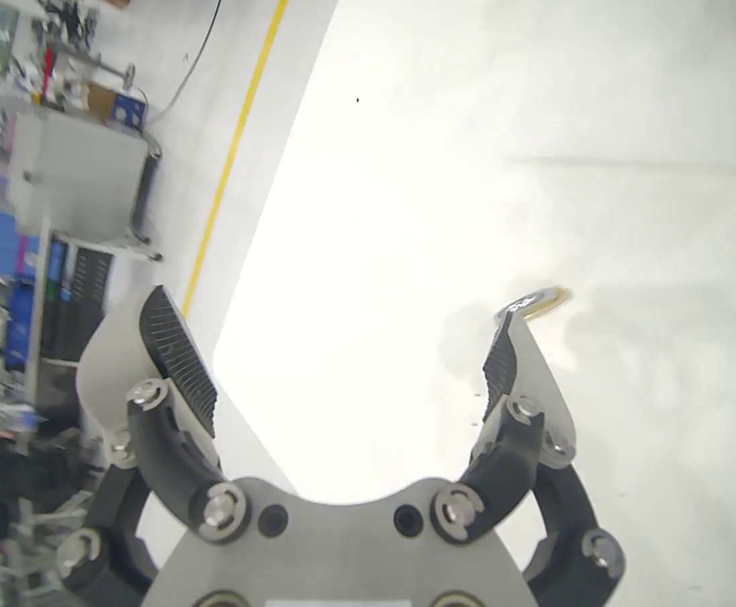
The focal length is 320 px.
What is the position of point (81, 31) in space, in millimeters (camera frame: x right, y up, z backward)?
(-4858, 4629, -4623)

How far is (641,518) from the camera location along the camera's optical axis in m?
0.197

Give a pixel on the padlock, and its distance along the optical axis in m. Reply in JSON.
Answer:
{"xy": [538, 301], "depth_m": 0.224}

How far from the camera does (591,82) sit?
8.42 inches

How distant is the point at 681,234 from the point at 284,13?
2172mm

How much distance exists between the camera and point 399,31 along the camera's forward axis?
11.98 inches

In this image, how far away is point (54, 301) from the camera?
2148 millimetres

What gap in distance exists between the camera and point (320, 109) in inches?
14.33

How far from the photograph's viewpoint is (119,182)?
2.455m

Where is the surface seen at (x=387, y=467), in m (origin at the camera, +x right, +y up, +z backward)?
(0.018, -0.153, -0.300)

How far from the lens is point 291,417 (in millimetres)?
375

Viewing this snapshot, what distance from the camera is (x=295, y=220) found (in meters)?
0.382

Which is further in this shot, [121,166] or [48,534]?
[48,534]

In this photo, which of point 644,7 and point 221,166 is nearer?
point 644,7

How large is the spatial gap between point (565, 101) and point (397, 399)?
0.267 m

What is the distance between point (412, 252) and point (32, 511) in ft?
16.868

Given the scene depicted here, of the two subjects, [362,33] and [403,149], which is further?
[362,33]

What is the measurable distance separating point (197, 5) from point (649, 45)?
11.222 feet
